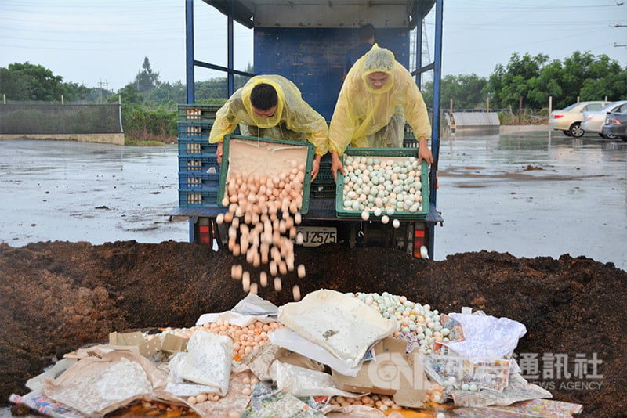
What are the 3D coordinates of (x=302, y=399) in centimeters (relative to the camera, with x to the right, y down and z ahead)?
(-6, 112, 333)

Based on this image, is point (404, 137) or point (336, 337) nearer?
point (336, 337)

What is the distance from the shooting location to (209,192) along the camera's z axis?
5.31m

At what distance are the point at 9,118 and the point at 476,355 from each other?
2539 centimetres

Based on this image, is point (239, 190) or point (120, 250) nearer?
point (239, 190)

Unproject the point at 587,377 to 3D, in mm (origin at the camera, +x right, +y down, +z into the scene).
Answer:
(1735, 1070, 3600)

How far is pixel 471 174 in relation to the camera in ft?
46.3

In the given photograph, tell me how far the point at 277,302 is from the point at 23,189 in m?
8.41

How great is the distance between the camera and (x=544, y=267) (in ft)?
19.4

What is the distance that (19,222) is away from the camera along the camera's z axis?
8.45m

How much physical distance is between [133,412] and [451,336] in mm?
2213

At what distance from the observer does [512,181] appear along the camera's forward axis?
12.7 metres

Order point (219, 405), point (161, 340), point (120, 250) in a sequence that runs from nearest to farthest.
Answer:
point (219, 405)
point (161, 340)
point (120, 250)

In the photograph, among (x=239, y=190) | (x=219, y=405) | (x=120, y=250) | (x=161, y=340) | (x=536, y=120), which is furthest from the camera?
(x=536, y=120)

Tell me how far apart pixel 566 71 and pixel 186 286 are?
33.6 meters

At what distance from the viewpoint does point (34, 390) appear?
11.2 ft

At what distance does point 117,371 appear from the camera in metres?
3.51

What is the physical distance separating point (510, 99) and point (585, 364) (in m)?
35.9

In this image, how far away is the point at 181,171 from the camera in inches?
209

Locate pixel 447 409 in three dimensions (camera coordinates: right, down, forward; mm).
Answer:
(803, 1200, 3393)

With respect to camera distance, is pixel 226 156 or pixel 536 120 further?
pixel 536 120

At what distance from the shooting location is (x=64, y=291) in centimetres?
493

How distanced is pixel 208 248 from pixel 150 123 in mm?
24064
